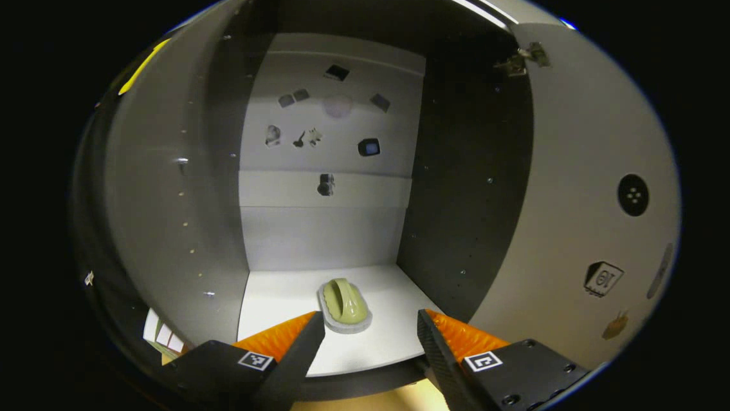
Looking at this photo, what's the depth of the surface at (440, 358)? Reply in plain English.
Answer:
I'd say 7.3 cm.
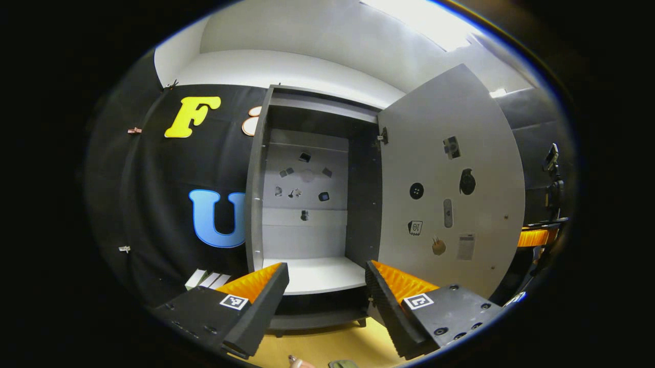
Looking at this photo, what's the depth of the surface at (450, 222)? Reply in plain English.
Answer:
I'd say 22.9 cm.
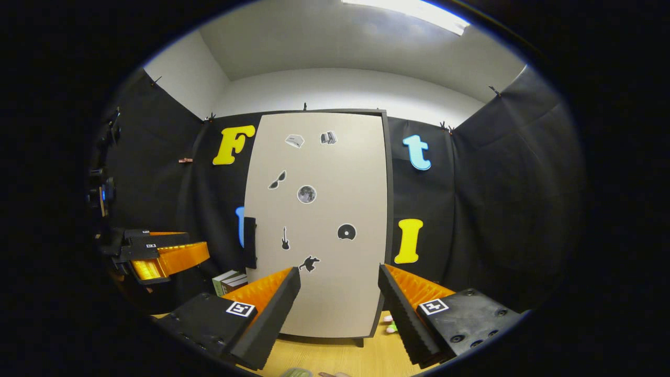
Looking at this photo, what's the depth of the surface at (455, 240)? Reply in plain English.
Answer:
I'd say 88.1 cm.
